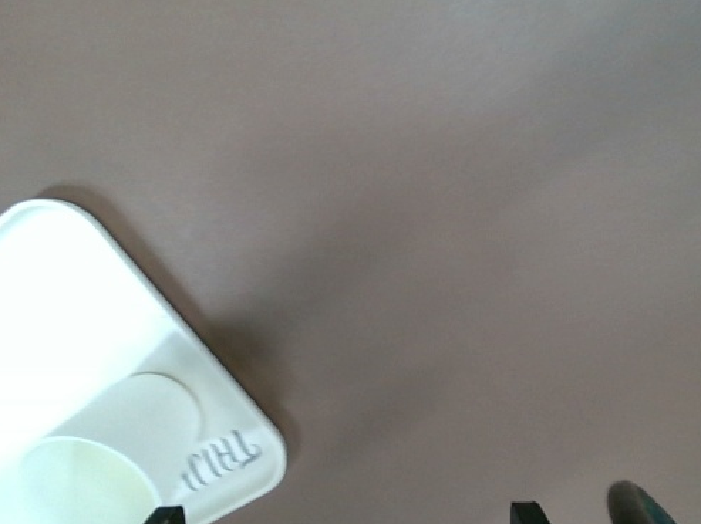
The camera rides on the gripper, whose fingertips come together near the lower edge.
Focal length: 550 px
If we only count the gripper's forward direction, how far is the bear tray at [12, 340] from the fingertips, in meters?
The bear tray at [12, 340] is 0.174 meters ahead.
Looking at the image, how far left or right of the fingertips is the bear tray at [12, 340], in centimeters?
From here, 21.4 centimeters to the left.
